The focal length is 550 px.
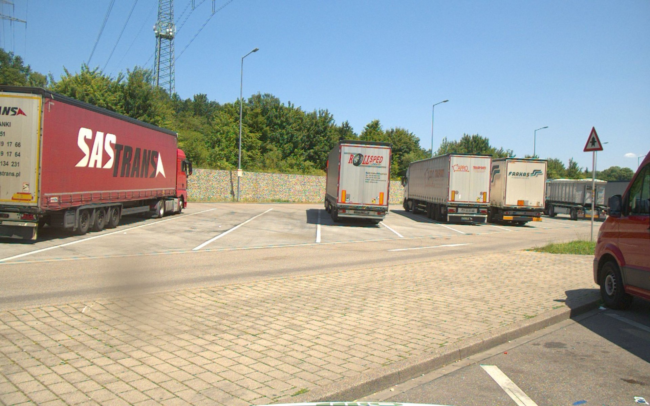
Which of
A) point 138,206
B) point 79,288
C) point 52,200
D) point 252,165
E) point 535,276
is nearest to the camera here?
point 79,288

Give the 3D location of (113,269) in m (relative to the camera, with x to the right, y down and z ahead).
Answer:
(-4.35, 1.34, 10.98)

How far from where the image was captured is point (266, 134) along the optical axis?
55599 mm

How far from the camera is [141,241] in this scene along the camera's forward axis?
16670mm

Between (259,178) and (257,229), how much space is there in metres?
28.6

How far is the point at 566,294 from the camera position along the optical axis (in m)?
8.56

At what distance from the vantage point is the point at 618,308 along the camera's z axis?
26.3 ft

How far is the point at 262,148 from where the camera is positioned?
55.8 m

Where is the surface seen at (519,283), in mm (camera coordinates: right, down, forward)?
(3303, 1394, 9540)

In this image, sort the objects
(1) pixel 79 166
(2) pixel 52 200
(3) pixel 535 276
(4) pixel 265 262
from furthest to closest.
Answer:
(1) pixel 79 166
(2) pixel 52 200
(4) pixel 265 262
(3) pixel 535 276

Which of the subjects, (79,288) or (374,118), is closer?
(79,288)

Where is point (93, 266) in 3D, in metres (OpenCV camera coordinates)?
(-4.96, 1.33, 11.43)

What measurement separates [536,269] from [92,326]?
28.8 feet

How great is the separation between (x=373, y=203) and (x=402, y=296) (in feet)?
62.3

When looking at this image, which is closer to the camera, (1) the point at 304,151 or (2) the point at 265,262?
(2) the point at 265,262

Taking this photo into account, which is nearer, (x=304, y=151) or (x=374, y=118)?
(x=304, y=151)

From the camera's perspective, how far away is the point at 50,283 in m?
9.16

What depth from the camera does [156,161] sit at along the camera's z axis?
81.0 feet

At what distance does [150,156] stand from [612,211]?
2001 centimetres

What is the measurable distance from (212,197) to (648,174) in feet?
137

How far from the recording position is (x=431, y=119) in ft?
227

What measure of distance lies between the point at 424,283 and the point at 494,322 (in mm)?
2666

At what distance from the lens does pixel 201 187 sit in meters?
46.0
